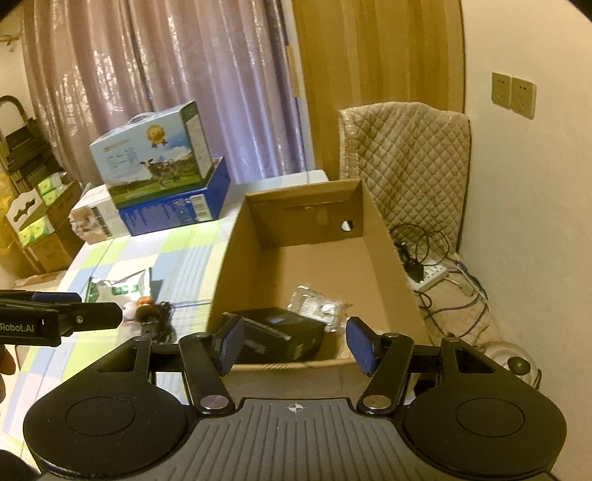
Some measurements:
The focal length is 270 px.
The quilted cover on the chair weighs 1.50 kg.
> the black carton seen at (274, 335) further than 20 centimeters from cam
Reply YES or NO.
YES.
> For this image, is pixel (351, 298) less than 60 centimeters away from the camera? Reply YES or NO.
YES.
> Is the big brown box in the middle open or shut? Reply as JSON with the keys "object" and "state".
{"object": "big brown box", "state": "open"}
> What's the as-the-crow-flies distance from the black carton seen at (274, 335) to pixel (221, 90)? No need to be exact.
150 centimeters.
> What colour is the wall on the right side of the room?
The wall on the right is white.
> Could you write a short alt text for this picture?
A robot's black arms reach towards a table with a checked cloth and boxes, in front of curtains and a quilted chair cover.
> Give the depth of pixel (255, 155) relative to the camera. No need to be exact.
155 centimeters.
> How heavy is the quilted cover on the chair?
The quilted cover on the chair weighs 1.50 kg.
